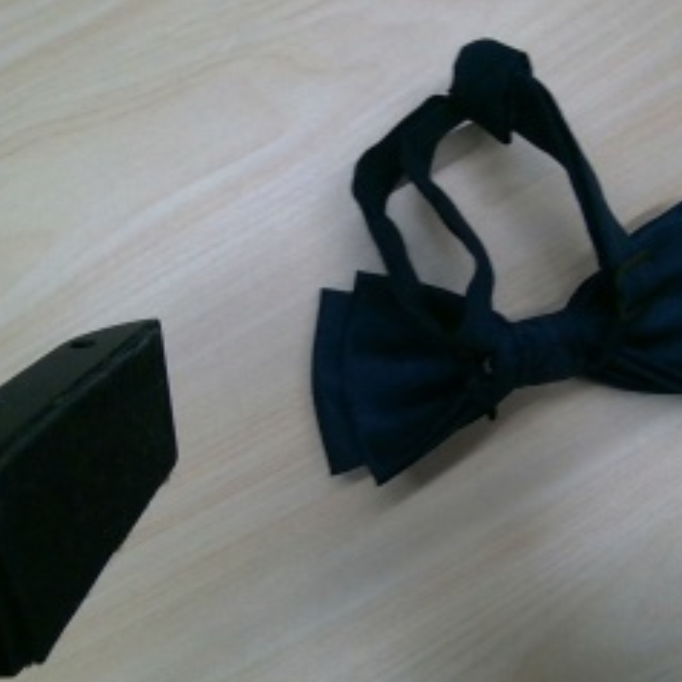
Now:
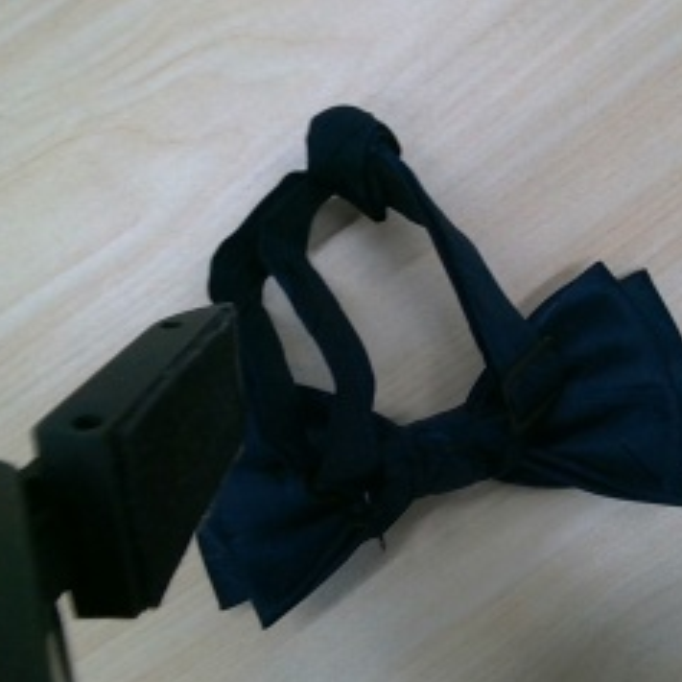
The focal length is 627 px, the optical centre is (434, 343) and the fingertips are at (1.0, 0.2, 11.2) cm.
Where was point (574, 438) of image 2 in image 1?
[658, 346]
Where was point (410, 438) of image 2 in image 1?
[521, 331]
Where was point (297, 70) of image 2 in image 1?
[431, 19]
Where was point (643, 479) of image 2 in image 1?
out of view
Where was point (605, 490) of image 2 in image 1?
out of view
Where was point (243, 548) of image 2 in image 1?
[361, 416]
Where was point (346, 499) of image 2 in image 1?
[461, 375]
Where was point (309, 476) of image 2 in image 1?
[427, 356]
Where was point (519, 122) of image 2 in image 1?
[622, 79]
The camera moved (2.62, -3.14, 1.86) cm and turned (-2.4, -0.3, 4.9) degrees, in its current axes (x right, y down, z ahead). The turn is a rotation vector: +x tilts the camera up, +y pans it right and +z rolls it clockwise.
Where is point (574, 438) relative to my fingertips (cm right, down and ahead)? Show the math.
Match in image 1: (658, 346)
Lens distortion: small
With the camera's turn undone = (658, 346) rotated by (2.4, 0.3, -4.9) degrees = (660, 300)
Disparity in y = 300 - 438 = -138 px
Pixels from centre = 300 - 343 = -43 px
Depth = (focal length × move down - pixels from centre × move ahead) / disparity = (627 × (-3.14) - (-43) × 1.86) / (-138) = (-1968.78 - (-79.98)) / (-138) = -1888.8 / (-138) = 13.7 cm
Right of the camera = (x - centre x) × depth / focal length = (574 - 434) × 13.7 / 627 = 3.1 cm
Down from the camera = (y - centre y) × depth / focal length = (438 - 343) × 13.7 / 627 = 2.1 cm
From the fingertips = (right, down, depth) - fingertips = (3.1, 2.1, 13.7) - (1.0, 0.2, 11.2) = (2.1, 1.9, 2.5) cm
Would closing now pinch that exact spot? no
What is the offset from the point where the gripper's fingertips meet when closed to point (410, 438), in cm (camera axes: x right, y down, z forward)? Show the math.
Match in image 1: (521, 331)
Lens distortion: small
With the camera's turn undone = (521, 331) rotated by (2.4, 0.3, -4.9) degrees = (522, 297)
Disparity in y = 297 - 438 = -141 px
Pixels from centre = 297 - 343 = -46 px
Depth = (focal length × move down - pixels from centre × move ahead) / disparity = (627 × (-3.14) - (-46) × 1.86) / (-141) = (-1968.78 - (-85.56)) / (-141) = -1883.22 / (-141) = 13.4 cm
Right of the camera = (x - centre x) × depth / focal length = (410 - 434) × 13.4 / 627 = -0.5 cm
Down from the camera = (y - centre y) × depth / focal length = (438 - 343) × 13.4 / 627 = 2.0 cm
From the fingertips = (right, down, depth) - fingertips = (-0.5, 2.0, 13.4) - (1.0, 0.2, 11.2) = (-1.5, 1.8, 2.2) cm
Would closing now pinch that exact spot? no
